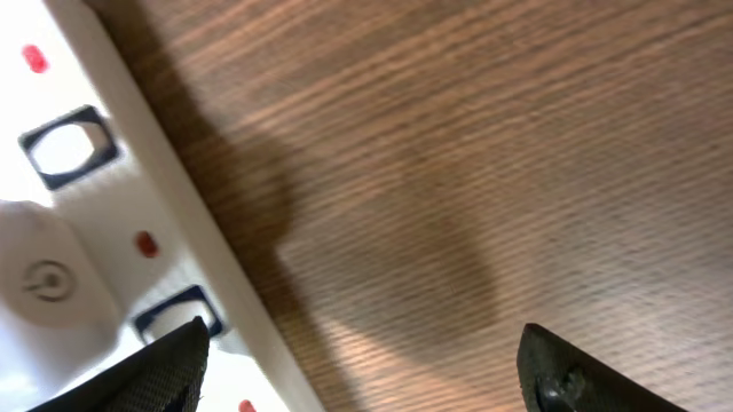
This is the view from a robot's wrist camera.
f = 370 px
Prompt: Along the gripper's pointing direction, would the small red light at (37, 62) lie beyond a 4 centimeters advance?
Response: no

Prompt: What left-right and up-down translation of the end effector aligns it with the small red light at (37, 62), leaving depth alone? (Unit: cm) Roughly is fine. Number only. Positive means right and down.
Response: (-8, -7)

